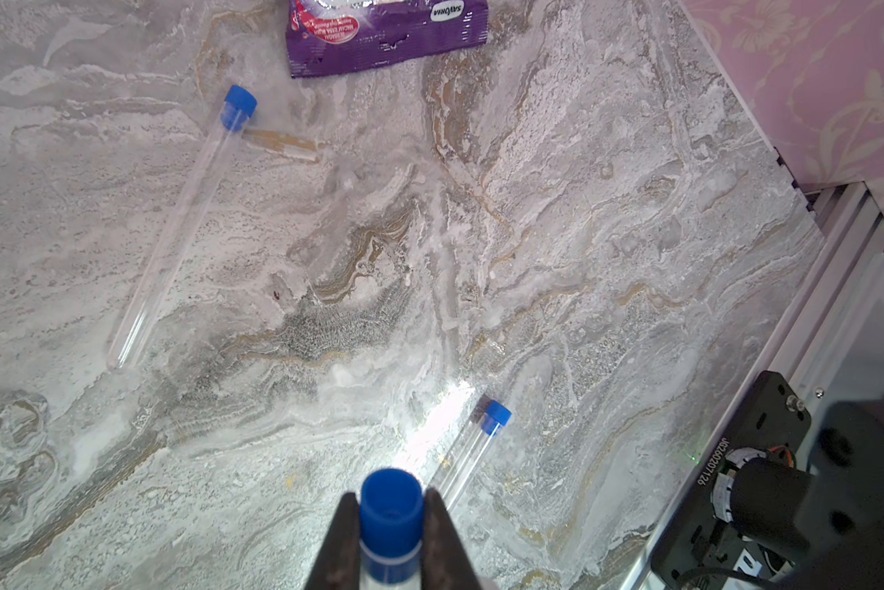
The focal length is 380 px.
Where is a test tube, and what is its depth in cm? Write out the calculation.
Location: (240, 103)
Opposite edges: (116, 369), (245, 89)
Apparent size = √((245 - 116)² + (369 - 89)²) = 308 px
Physical size ≈ 16.1 cm
Distance = focal length × physical size / apparent size = 380 × 16.1 / 308 = 19.9 cm
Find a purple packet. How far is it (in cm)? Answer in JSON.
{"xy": [375, 13], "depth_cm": 22.2}
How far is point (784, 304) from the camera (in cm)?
35.1
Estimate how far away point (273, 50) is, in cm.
22.9
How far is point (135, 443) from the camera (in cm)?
21.1
